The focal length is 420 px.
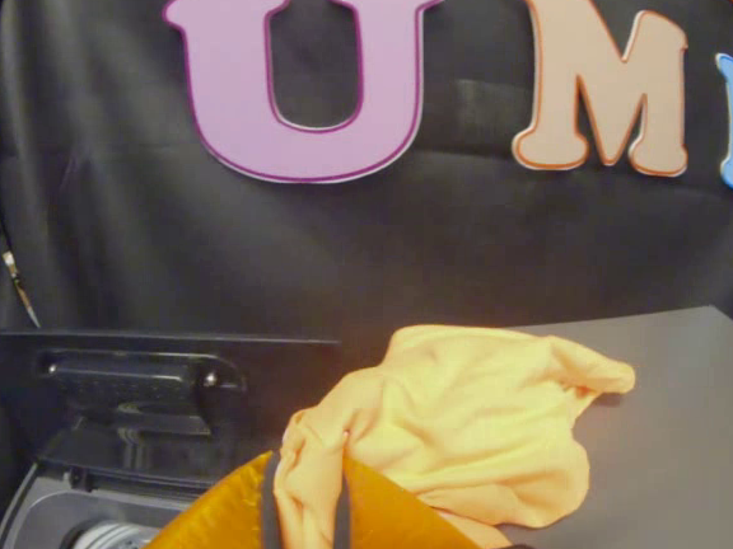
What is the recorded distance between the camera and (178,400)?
0.287 meters

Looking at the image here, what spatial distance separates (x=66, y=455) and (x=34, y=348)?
0.174m

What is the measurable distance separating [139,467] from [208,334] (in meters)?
0.219

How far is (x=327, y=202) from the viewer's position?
18.91 inches

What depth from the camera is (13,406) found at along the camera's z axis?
0.922ft

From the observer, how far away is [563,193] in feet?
1.619

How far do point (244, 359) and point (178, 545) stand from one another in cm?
21.6

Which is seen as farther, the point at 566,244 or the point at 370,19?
the point at 566,244

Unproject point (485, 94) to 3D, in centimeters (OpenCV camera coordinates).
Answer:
(14.3, -23.6, 42.7)

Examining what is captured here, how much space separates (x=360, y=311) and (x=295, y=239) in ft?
0.456

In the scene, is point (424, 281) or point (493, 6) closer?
point (493, 6)

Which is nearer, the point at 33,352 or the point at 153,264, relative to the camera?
the point at 33,352

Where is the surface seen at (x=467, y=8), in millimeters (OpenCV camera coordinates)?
(129, -348, 374)

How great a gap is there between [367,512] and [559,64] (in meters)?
0.532

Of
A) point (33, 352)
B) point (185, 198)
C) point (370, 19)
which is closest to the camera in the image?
point (33, 352)

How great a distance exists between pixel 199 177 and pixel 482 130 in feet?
1.112

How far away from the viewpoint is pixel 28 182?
0.392 metres

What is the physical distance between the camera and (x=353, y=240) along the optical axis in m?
0.504

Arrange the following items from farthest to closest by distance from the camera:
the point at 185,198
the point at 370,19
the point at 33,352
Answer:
the point at 185,198 > the point at 370,19 > the point at 33,352

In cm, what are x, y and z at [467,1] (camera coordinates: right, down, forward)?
(13.0, -35.8, 37.0)

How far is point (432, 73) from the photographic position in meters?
0.413

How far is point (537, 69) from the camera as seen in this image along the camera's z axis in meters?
0.408

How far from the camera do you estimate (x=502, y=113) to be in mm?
439
